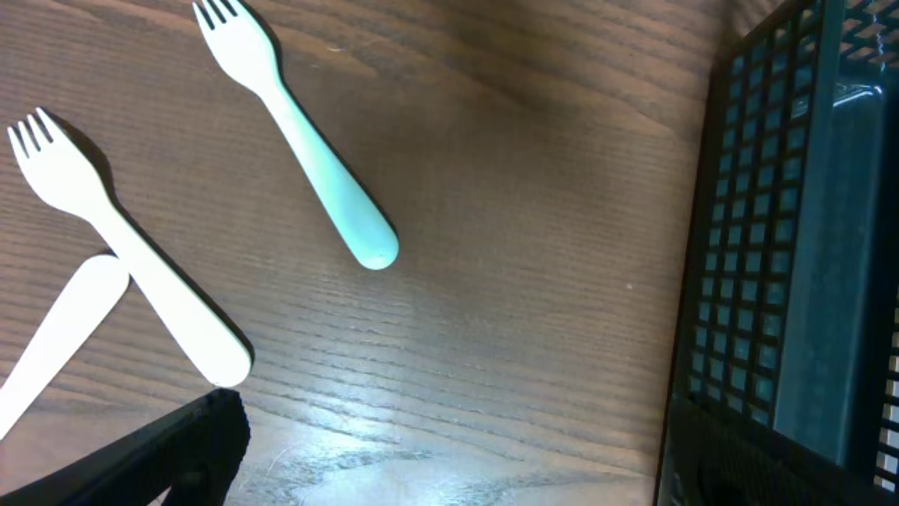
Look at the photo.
**Laying a cloth over one half of the frame, right or left, which half leaves the part of the black basket @ (788, 342) covered?**
right

**If I push the white handle @ (92, 293) from its right side, will it move toward the centre or away from the centre of the photo?**
away from the centre

**If the camera had to face away from the white handle @ (92, 293), which way would it rotate, left or right?**
right

**Drag the black basket @ (788, 342) horizontally toward the nearest side edge of the frame. Which of its sides is at the front, right or left?**
right

**Once the picture is rotated 180 degrees, which would have the smaller top-origin y pixel value, the white handle @ (92, 293) or the white fork @ (61, 174)?**
the white handle

